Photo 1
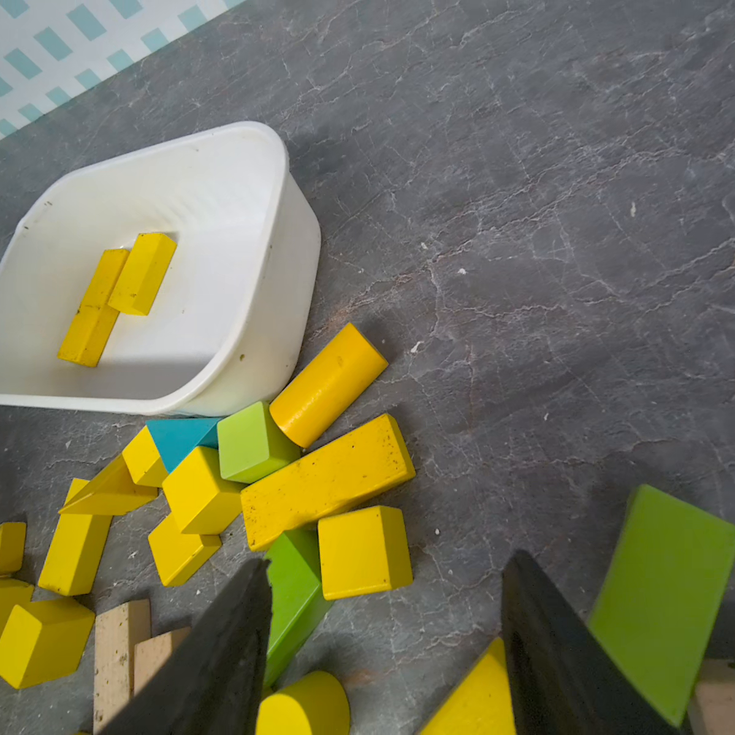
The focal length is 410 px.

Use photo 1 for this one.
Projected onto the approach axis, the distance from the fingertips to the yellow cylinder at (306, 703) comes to 2.5 cm.
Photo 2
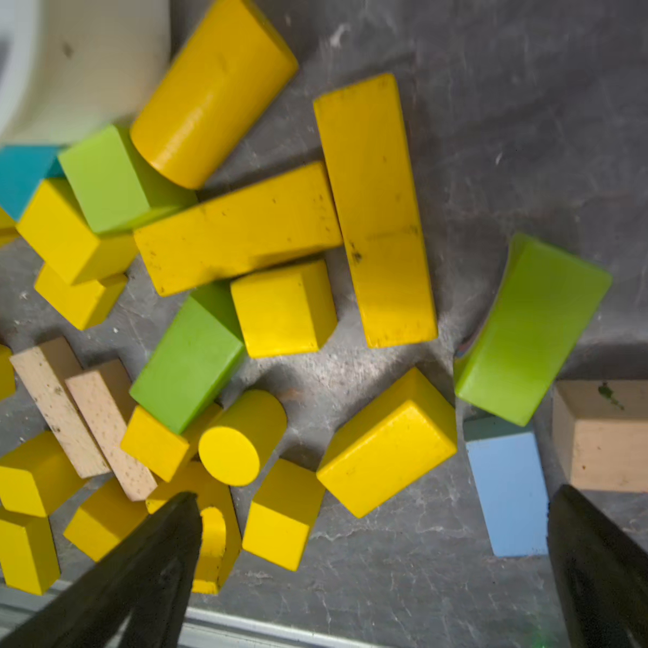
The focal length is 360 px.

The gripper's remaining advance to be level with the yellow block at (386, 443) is 4.8 cm.
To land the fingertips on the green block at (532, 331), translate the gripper 5.5 cm right, 2.7 cm up and 4.6 cm forward.
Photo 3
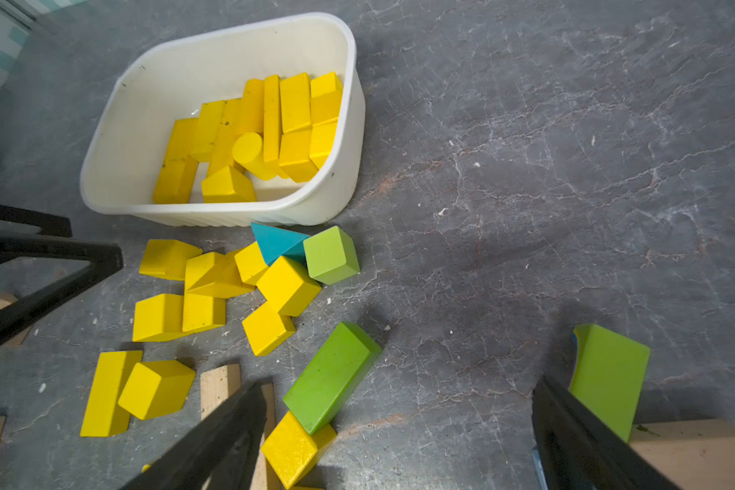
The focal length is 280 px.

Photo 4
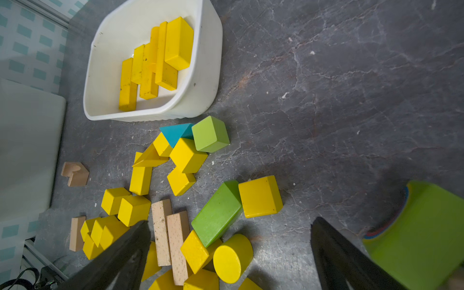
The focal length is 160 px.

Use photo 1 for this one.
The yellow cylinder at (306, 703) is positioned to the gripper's left.
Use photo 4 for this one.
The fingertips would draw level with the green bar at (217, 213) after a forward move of 5.4 cm.
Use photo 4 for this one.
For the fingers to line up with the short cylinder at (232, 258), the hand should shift 0.3 cm right.
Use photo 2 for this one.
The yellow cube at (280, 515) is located 9.4 cm from the end effector's fingertips.
